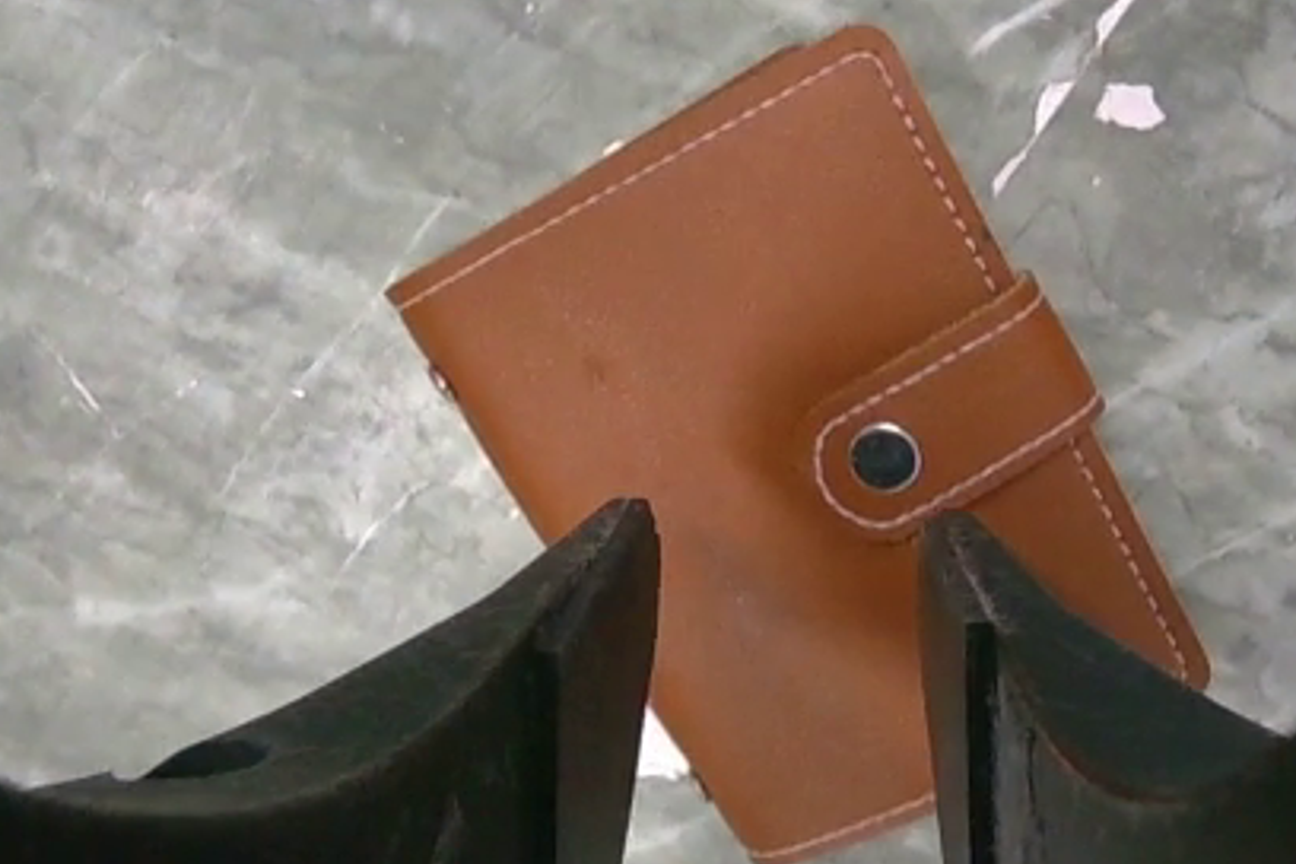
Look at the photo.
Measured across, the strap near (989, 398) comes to 2.1 centimetres.
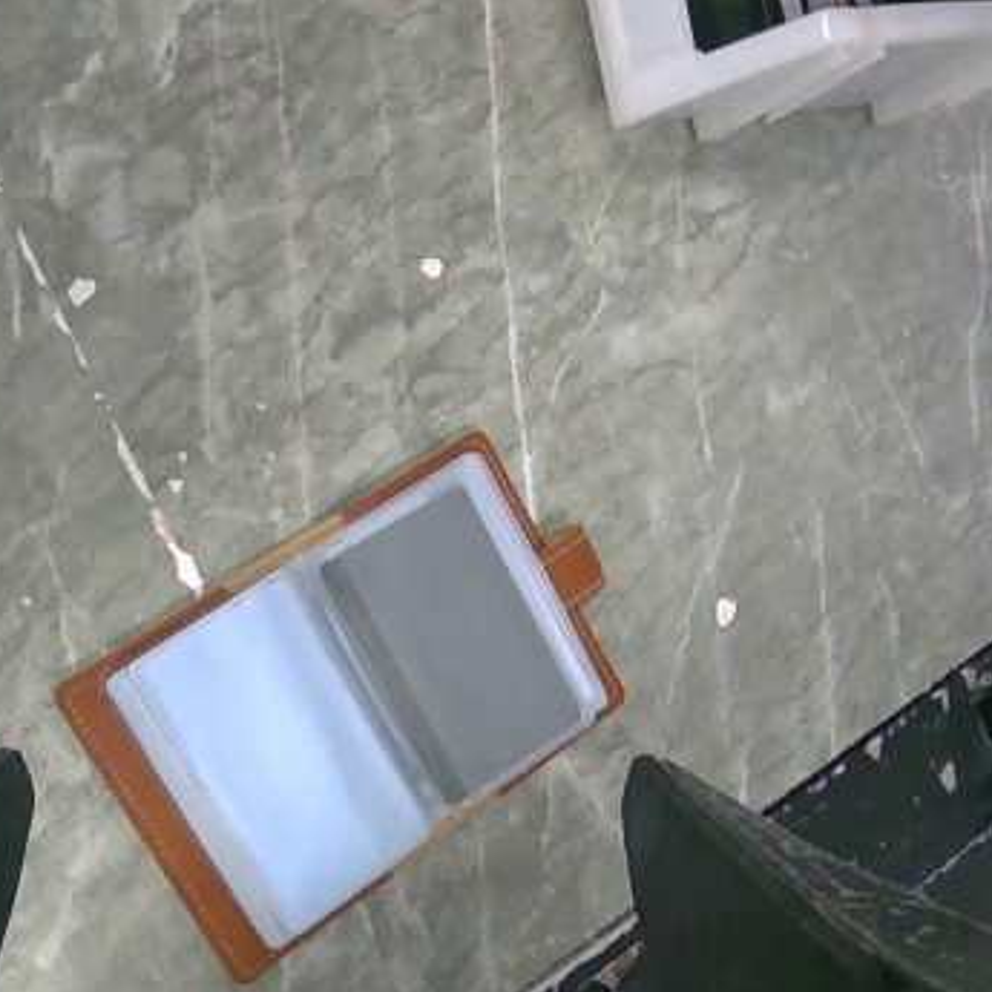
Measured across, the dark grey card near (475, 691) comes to 5.4 centimetres.
